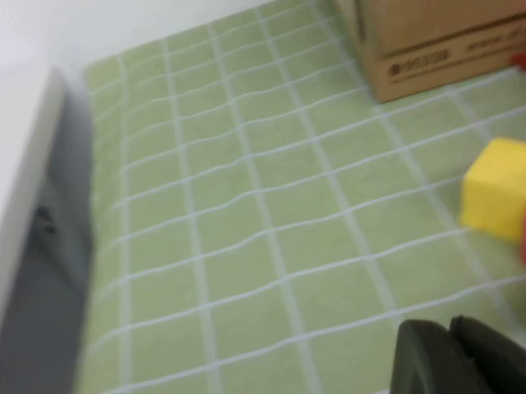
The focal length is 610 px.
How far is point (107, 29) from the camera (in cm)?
63.6
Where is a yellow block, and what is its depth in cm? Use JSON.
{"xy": [495, 184], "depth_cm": 31.1}
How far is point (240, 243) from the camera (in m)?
0.39
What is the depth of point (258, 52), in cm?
56.0
